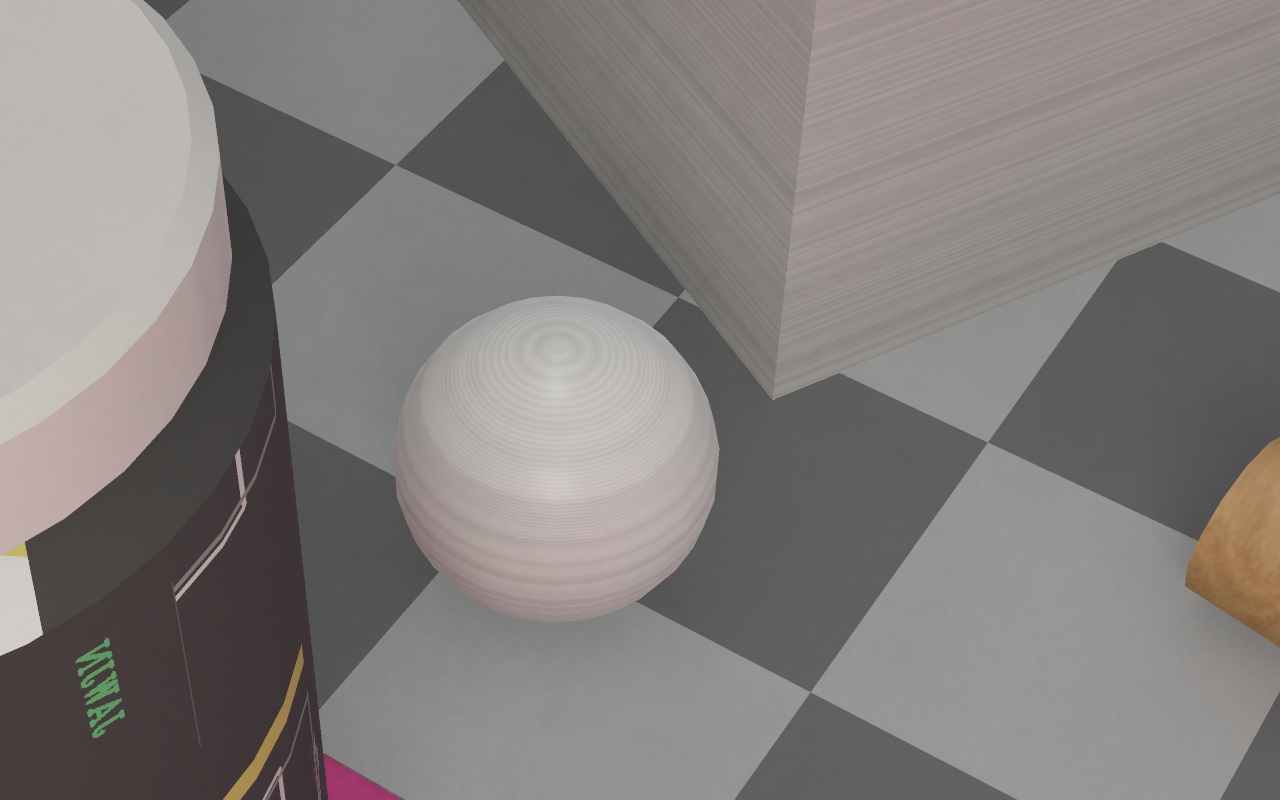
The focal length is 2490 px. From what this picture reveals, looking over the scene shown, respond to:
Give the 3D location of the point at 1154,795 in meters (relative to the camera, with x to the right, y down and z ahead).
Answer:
(0.066, 0.051, 0.322)

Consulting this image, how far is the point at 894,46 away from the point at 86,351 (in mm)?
167

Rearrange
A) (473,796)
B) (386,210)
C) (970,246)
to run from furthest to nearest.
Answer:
(386,210)
(970,246)
(473,796)

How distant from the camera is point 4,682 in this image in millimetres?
187

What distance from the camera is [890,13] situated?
0.319 meters

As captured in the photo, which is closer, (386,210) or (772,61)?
(772,61)

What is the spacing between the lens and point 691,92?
352mm

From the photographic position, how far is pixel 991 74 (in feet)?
1.110

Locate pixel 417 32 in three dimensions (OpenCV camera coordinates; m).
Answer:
(-0.037, -0.062, 0.418)

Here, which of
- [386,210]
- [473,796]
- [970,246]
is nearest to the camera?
[473,796]

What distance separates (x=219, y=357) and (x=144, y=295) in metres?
0.018

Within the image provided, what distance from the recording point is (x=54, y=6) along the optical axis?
204mm

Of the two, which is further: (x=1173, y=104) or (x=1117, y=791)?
(x=1173, y=104)

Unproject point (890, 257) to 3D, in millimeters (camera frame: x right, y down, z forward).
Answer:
(36, -20, 356)

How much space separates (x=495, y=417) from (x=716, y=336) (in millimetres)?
72

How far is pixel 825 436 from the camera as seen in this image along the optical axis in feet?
1.184

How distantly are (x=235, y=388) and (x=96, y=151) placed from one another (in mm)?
22

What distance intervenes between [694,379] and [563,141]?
0.089m

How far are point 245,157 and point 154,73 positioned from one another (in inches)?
7.84

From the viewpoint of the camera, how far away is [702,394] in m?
0.324

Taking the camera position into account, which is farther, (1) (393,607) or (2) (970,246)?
(2) (970,246)

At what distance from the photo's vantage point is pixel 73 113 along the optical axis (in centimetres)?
19.5

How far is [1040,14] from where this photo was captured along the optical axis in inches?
13.18
